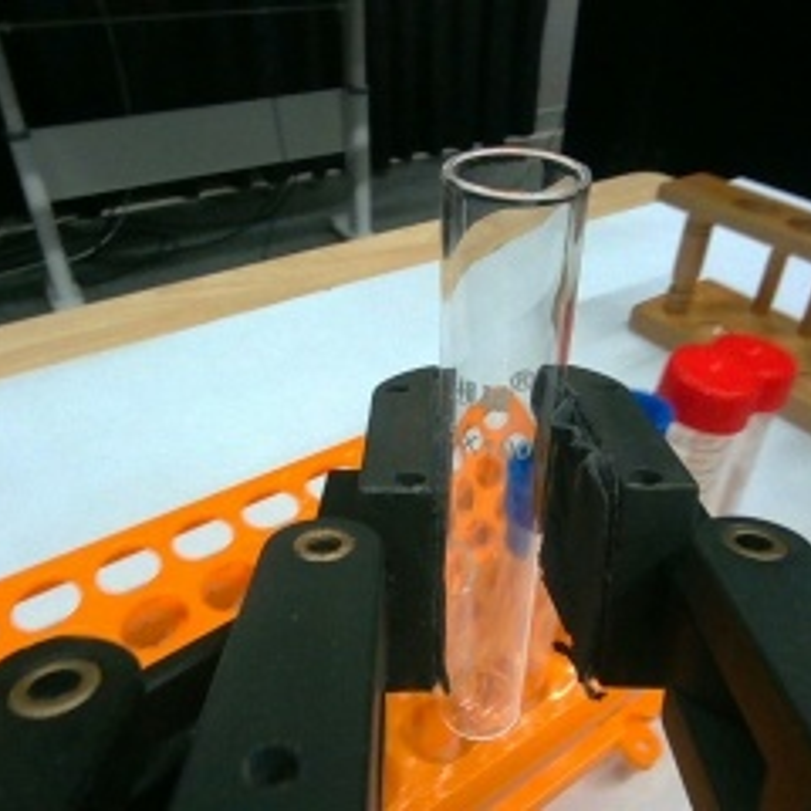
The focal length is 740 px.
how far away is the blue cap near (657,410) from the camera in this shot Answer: roughly 15.6cm
